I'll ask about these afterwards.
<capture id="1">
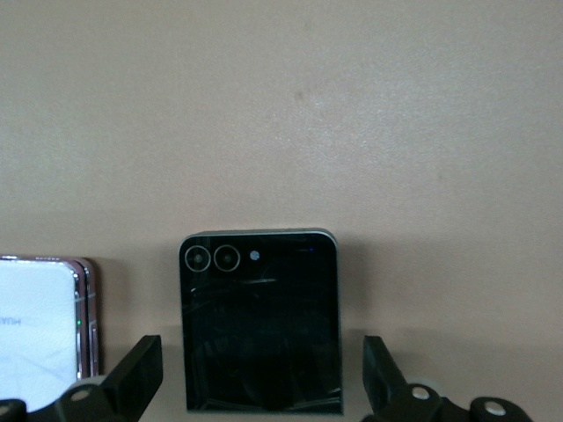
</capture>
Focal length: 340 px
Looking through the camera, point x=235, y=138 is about 160 mm away.
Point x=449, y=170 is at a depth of 151 mm.
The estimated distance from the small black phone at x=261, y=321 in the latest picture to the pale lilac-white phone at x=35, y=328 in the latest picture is 108 mm.
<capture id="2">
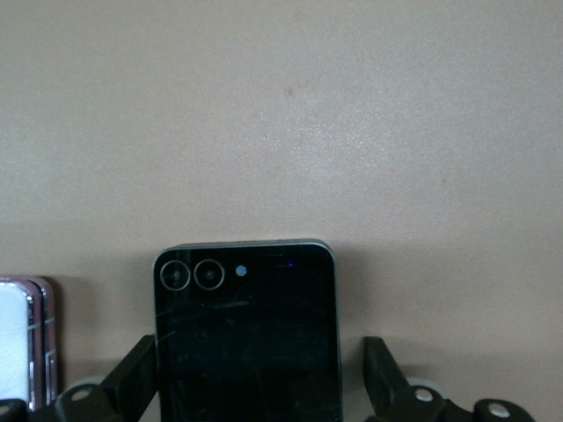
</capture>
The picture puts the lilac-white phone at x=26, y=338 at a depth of 132 mm.
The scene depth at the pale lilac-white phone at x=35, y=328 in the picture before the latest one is 159 mm.
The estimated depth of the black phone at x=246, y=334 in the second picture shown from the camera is 127 mm.
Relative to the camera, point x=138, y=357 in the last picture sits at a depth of 129 mm.
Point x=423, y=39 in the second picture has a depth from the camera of 139 mm.
